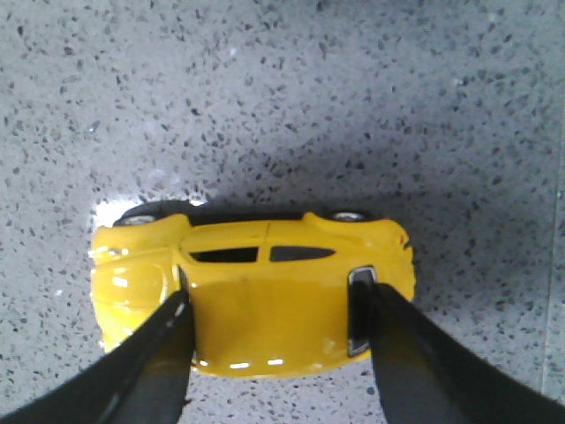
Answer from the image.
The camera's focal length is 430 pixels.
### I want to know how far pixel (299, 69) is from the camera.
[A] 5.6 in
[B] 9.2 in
A

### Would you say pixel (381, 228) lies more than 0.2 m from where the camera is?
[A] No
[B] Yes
A

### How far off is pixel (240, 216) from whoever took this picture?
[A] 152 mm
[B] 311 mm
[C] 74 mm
A

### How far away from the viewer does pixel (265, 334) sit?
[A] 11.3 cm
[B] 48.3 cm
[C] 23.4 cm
A

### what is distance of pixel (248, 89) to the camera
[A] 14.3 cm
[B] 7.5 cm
A

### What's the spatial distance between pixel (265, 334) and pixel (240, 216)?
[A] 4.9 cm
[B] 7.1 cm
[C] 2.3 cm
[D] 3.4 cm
A

